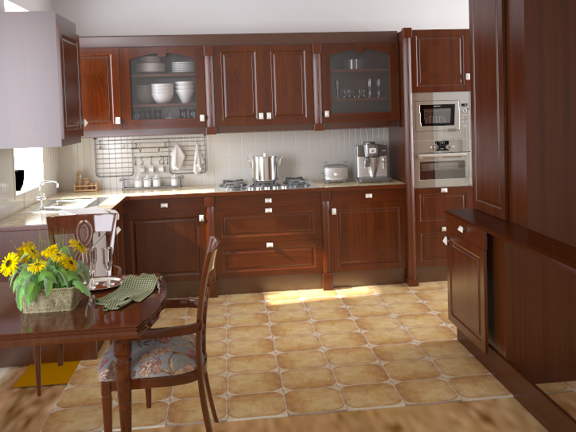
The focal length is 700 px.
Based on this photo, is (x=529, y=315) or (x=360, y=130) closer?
(x=529, y=315)

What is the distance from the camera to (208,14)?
580cm

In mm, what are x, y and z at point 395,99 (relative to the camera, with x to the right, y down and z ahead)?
(863, -941, 5583)

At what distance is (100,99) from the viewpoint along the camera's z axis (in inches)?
212

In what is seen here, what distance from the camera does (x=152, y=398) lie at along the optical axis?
368cm

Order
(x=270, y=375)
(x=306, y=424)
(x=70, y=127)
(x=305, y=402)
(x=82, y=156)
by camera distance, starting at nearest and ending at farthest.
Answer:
(x=306, y=424) → (x=305, y=402) → (x=270, y=375) → (x=70, y=127) → (x=82, y=156)

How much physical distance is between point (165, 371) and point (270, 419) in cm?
99

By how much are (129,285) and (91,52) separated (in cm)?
311

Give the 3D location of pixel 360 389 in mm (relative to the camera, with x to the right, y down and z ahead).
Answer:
(368, 874, 3671)

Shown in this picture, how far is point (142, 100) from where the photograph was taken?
542 centimetres

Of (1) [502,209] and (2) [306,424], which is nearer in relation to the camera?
(2) [306,424]

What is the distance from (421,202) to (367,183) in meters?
0.45

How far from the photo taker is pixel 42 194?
5.36m

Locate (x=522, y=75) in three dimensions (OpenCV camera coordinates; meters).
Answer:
(1.17, -0.70, 3.42)

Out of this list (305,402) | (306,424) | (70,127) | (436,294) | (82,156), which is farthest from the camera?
(82,156)

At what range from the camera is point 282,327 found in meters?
4.73

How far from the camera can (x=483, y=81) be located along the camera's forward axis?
153 inches

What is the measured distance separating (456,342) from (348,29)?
9.55 ft

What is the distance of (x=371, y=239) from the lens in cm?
561

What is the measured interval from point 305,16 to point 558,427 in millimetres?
3970

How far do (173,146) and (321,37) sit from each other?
5.04 ft

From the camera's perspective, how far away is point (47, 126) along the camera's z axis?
4080 mm
